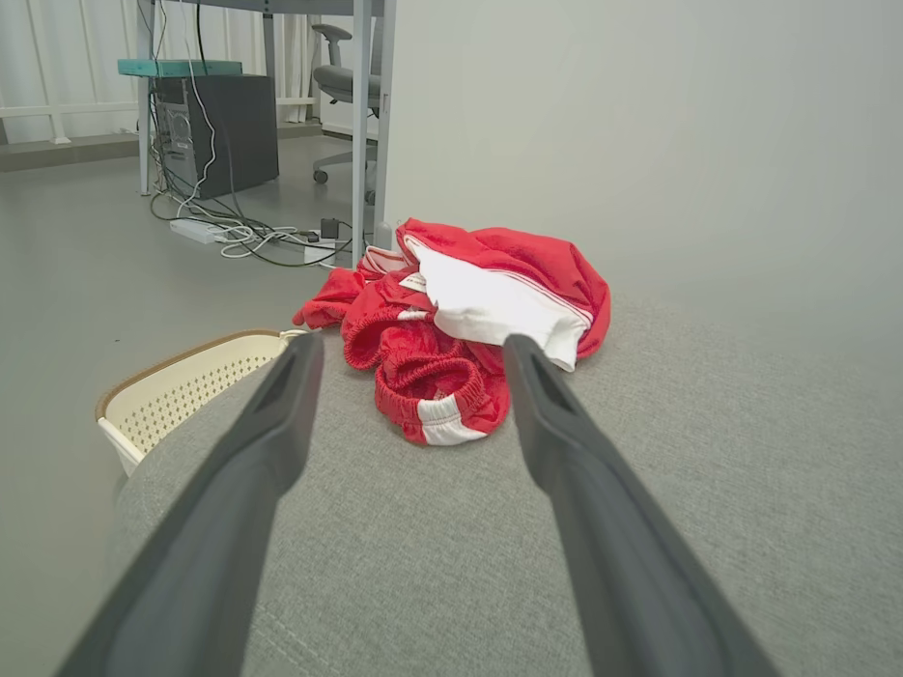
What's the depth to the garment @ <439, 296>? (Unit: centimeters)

30.5cm

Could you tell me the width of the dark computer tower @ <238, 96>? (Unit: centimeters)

49.1cm

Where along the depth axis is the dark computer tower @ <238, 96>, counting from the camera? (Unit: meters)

1.977m

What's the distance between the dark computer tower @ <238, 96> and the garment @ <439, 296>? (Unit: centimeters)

206.6cm

